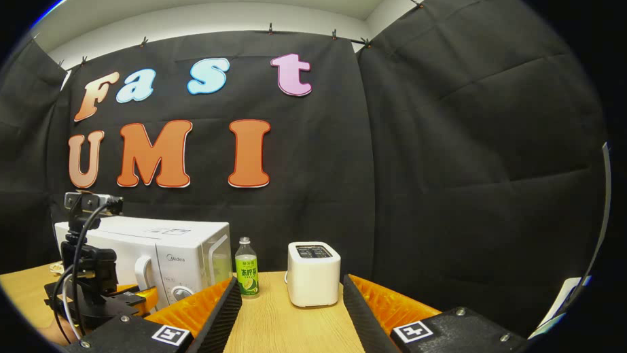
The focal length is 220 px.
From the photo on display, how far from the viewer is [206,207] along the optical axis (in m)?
0.748

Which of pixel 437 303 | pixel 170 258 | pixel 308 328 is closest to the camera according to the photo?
pixel 170 258

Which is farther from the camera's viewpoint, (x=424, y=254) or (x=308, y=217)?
(x=308, y=217)

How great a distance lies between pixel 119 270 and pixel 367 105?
1.148 metres

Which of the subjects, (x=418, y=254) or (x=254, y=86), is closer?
(x=418, y=254)

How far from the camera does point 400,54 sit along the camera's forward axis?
2.647ft

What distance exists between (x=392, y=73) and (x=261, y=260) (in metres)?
1.100

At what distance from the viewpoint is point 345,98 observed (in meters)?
0.948

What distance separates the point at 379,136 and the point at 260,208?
0.625m

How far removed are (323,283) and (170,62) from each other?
1.218 meters

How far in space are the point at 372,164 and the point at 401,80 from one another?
17.98 inches

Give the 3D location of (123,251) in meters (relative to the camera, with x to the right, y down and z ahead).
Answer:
(-0.355, 0.163, 0.264)

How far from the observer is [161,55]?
0.730 meters

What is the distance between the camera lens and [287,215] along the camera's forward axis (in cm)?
82.6

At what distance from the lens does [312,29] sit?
48.62 inches

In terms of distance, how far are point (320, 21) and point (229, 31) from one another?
92.5 centimetres

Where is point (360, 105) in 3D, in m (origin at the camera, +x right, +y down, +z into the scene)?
(0.229, -0.382, 0.959)

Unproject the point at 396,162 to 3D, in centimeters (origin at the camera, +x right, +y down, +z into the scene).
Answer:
(34.3, -6.7, 84.4)

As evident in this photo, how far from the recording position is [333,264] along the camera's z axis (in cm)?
47.4

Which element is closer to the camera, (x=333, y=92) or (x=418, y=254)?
(x=418, y=254)

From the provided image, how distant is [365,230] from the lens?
876 mm

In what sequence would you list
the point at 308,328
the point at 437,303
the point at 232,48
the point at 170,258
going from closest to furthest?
the point at 170,258 → the point at 308,328 → the point at 437,303 → the point at 232,48

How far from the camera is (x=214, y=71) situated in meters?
0.797
